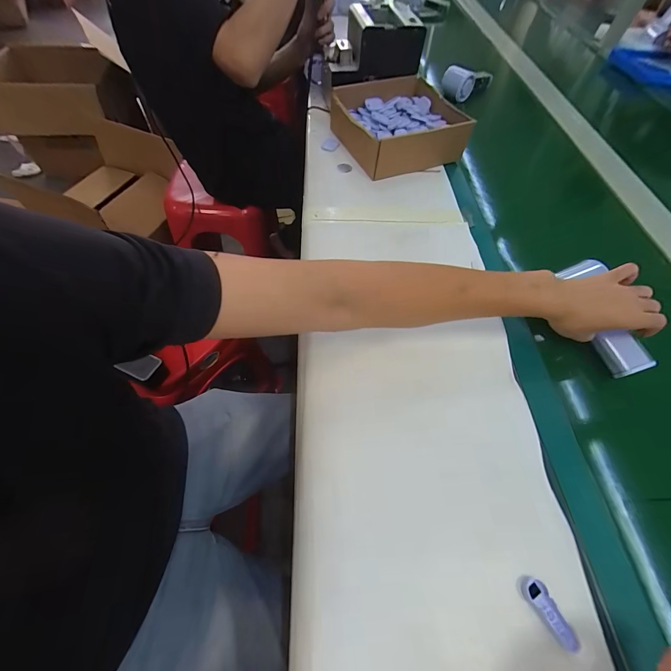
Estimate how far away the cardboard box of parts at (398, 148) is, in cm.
59.2
